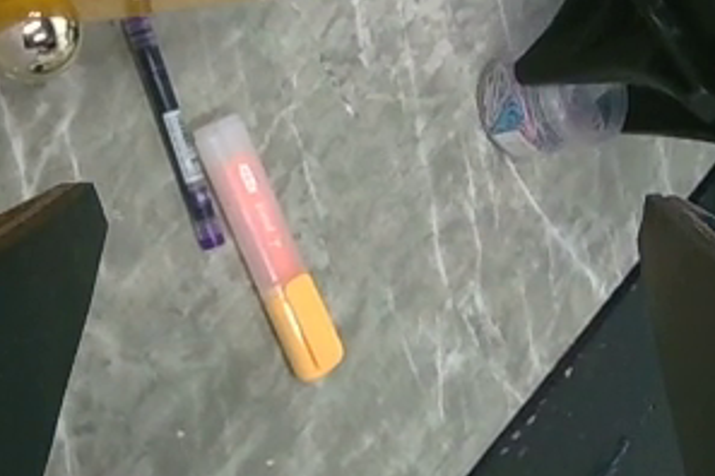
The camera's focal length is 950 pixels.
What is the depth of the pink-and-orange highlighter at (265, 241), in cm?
39.9
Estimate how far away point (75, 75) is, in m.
0.365
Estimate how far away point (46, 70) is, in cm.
21.9
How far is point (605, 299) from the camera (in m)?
0.552
